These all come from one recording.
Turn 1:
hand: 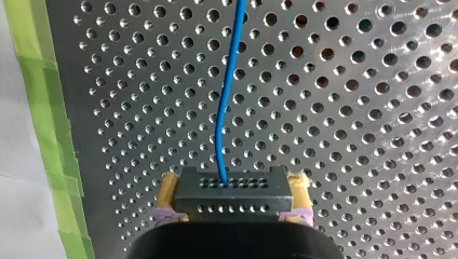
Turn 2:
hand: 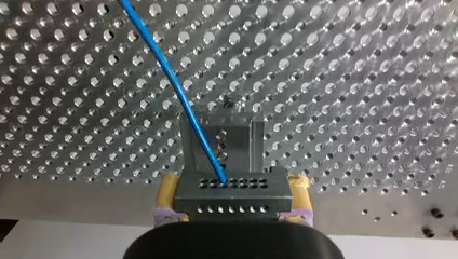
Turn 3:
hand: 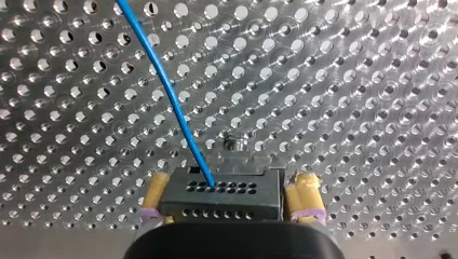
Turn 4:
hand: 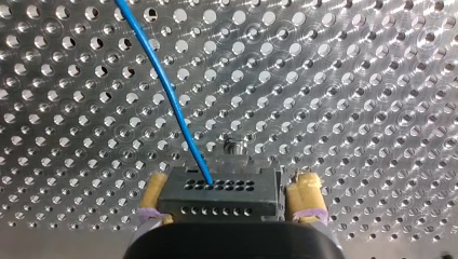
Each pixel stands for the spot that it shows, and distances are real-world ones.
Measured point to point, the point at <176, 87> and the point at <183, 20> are 1.9in apart.
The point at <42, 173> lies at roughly 11.1in from the camera.
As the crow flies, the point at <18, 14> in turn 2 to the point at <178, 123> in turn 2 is 6.0in.
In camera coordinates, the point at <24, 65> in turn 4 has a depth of 9.4in.
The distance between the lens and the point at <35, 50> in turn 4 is 9.2in.
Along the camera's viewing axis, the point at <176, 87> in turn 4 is 9.6in out.
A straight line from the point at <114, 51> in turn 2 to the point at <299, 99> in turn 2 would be 6.3in long.
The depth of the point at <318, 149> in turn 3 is 10.3in.
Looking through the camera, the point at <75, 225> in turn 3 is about 11.9in away.
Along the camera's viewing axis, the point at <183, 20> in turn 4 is 8.7in out.
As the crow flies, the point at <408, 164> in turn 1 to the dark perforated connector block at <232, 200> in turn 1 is 7.5in.
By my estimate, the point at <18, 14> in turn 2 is 10.0in from the camera.
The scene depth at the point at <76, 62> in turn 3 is 9.3in.
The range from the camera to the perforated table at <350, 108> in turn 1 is 9.4in.
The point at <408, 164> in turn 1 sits 9.8in from the camera.
